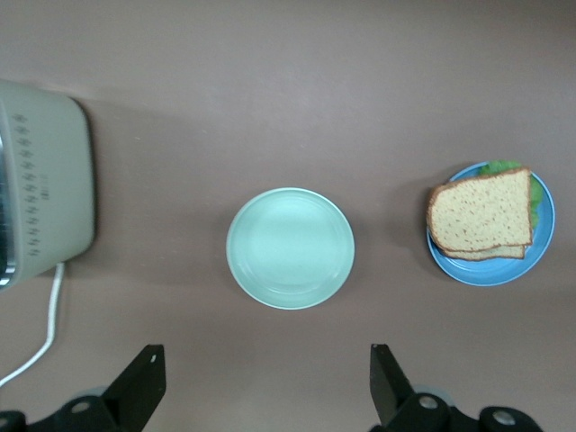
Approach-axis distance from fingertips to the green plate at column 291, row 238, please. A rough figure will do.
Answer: 16 inches more.
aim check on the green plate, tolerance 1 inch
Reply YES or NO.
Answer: YES
